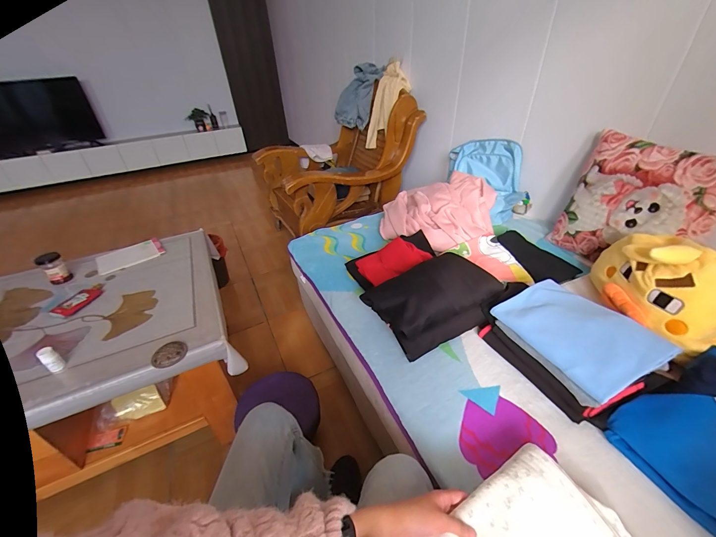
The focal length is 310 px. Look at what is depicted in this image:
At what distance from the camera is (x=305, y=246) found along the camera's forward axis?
119.0 centimetres

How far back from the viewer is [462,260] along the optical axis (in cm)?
80.4

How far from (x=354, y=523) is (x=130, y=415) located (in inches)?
32.81

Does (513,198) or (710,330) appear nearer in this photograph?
(710,330)

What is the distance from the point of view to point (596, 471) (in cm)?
52.2

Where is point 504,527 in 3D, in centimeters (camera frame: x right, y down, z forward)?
(20.2, 35.6, 42.9)

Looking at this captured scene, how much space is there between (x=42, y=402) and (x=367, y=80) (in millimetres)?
1917

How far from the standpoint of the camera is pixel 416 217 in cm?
111.1

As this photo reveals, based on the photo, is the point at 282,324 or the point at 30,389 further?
the point at 282,324

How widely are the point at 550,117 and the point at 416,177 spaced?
836 millimetres

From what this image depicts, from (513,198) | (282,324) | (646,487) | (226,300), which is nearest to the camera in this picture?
(646,487)

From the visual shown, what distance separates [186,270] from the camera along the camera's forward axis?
1039mm

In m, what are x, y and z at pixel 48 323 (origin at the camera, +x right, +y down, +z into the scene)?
(-0.831, 0.149, 0.842)

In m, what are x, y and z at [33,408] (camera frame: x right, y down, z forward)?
(-0.665, 0.288, 0.642)

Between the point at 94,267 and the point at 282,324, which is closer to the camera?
the point at 94,267

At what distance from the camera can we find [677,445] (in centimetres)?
51.5

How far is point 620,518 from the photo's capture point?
0.448 m

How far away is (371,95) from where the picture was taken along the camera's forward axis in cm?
182.8

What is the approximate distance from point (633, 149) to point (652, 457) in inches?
29.75

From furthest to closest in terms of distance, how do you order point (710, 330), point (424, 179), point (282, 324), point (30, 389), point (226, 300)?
point (424, 179) → point (226, 300) → point (282, 324) → point (30, 389) → point (710, 330)

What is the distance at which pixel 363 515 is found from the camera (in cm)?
39.0

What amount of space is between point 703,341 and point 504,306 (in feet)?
1.191

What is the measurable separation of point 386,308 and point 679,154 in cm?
82.5
